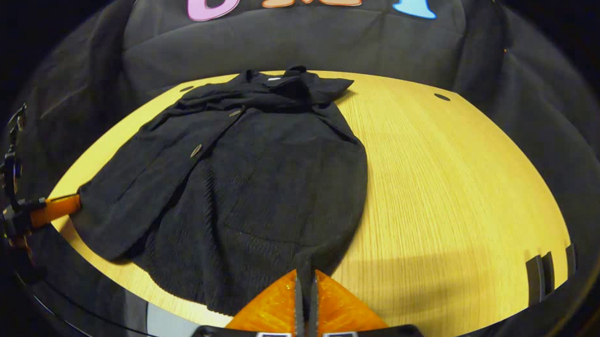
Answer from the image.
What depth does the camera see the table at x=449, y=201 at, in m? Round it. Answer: 0.22 metres from the camera.
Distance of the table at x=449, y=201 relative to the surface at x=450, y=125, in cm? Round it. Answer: Around 30 centimetres, point to point.
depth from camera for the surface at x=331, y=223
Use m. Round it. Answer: 0.19 metres, roughly.
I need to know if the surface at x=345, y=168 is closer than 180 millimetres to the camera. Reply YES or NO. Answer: NO
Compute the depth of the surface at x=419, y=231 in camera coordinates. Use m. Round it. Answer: It's about 0.19 metres away.
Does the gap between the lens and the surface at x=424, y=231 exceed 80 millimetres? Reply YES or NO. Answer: YES
